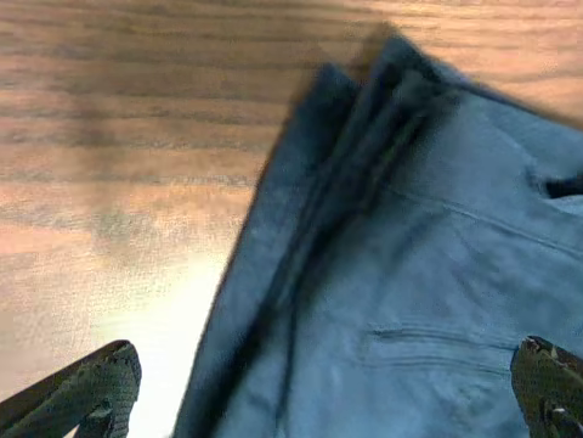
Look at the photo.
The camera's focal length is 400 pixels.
**Please give distance of the shorts at pixel column 446, row 280 from the spot at pixel column 188, row 179. Tell me briefly.**
Roughly 13.6 centimeters in a straight line.

**How far do you reckon the spot at pixel column 157, row 357 is from the spot at pixel column 180, row 273? Tell me briefly.**
About 3.7 centimeters, straight-line.

**For this image, is the camera closer to the shorts at pixel column 446, row 280 or not, when compared with the spot at pixel column 537, row 383?**
No

**Depth reading at the spot at pixel column 157, row 357? Tell me briefly.**
I'd estimate 17.2 centimeters.

**Let me check the distance from the spot at pixel column 220, row 354 to the spot at pixel column 537, row 383. Tell me briefly.**
13.1 centimeters

**Using depth, how far is the spot at pixel column 407, row 241 from the spot at pixel column 345, row 260? Tell me briefly.**
About 3.4 centimeters, straight-line.

**Report the depth value at the spot at pixel column 188, row 179. Tell me briefly.**
Depth: 16.8 centimeters.

**What's the depth to the spot at pixel column 345, row 260? Tell me briefly.**
That's 18.5 centimeters.

